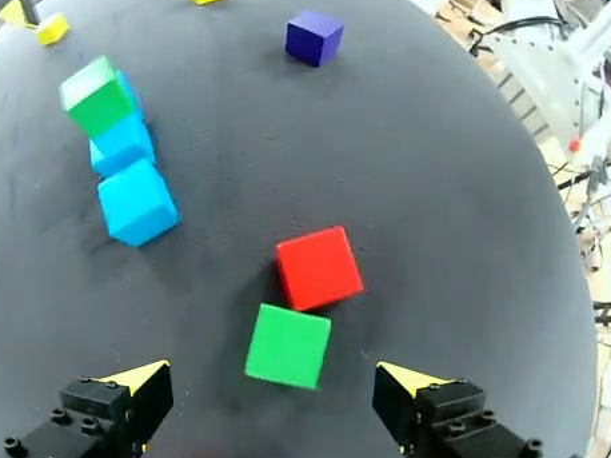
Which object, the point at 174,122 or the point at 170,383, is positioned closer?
the point at 170,383

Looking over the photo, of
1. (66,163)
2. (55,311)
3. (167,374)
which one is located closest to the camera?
(167,374)

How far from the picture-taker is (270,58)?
0.612 feet

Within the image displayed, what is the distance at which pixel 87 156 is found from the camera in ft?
0.48

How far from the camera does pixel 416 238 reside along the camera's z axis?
160 mm

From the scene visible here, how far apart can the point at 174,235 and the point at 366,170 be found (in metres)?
0.12

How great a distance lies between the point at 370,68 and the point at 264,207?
14.8 centimetres

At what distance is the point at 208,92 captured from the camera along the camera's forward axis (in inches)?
6.72

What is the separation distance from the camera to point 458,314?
0.495 feet

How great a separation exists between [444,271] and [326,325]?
0.09 metres

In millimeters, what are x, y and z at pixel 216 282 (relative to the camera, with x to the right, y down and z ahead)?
(-46, 27, 138)

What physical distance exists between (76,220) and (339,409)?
0.639 feet

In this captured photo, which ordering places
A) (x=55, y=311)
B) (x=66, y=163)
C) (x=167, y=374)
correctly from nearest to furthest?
(x=167, y=374) → (x=55, y=311) → (x=66, y=163)

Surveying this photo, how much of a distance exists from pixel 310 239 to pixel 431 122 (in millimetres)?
147

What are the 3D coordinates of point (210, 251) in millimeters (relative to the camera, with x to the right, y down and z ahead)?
(-50, 11, 141)

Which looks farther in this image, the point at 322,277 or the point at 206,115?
the point at 206,115

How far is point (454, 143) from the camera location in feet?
0.61

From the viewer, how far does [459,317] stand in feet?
0.49

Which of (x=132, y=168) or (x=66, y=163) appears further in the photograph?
(x=66, y=163)

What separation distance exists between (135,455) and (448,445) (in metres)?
0.09

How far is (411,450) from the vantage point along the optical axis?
0.207 ft

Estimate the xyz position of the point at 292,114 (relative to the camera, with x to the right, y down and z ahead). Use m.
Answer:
(-0.007, -0.075, 0.172)

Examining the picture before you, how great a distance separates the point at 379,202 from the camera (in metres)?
0.16
